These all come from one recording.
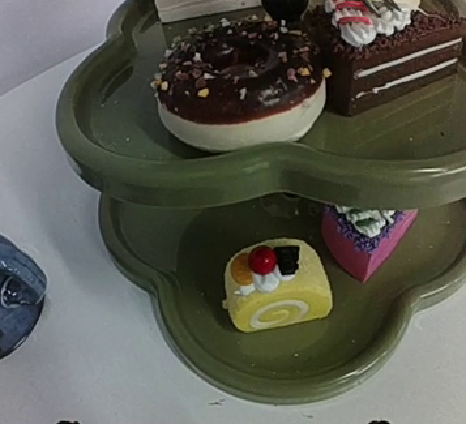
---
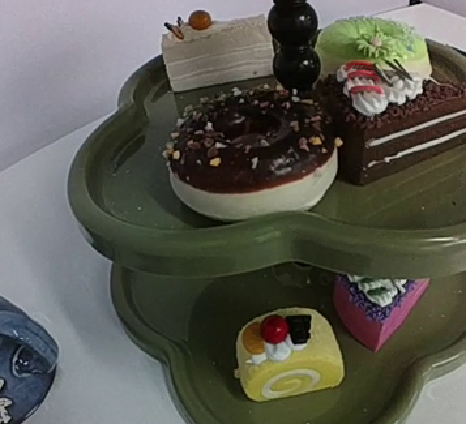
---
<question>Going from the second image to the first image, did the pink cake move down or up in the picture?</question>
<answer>up</answer>
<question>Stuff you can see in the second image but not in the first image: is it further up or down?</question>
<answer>up</answer>
